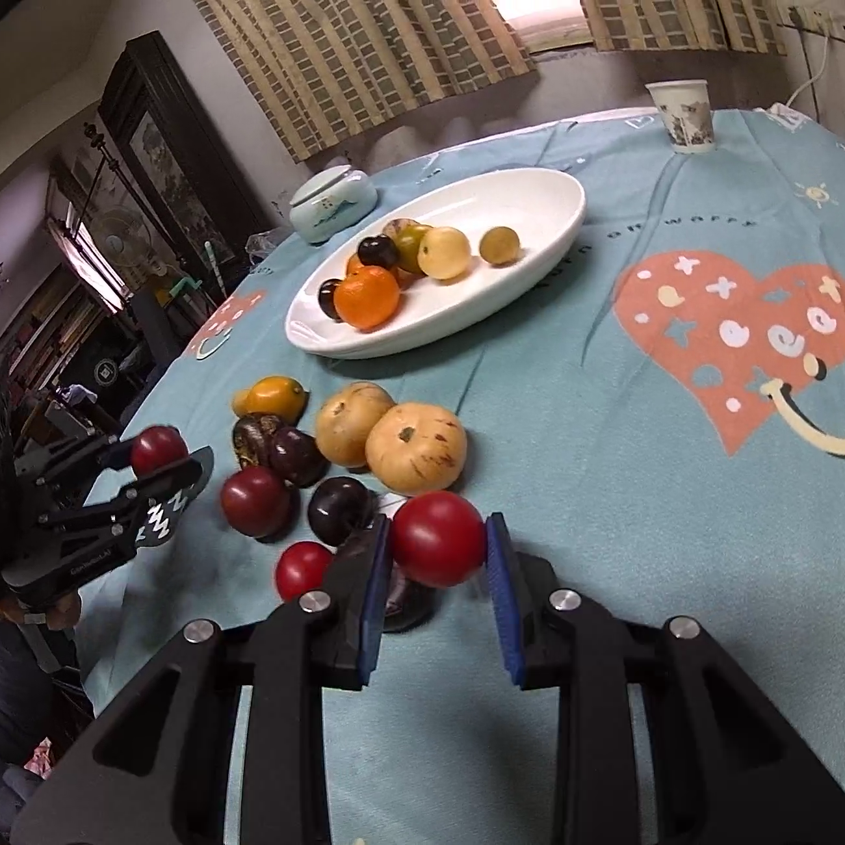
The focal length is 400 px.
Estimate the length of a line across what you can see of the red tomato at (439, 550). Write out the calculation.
Physical size ≈ 2.8 cm
Endpoints: (433, 492), (444, 587)
Size in the image = sqrt((444 - 433)^2 + (587 - 492)^2) = 96 px
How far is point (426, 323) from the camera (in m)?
0.202
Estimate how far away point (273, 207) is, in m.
1.452
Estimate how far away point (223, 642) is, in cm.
6.2
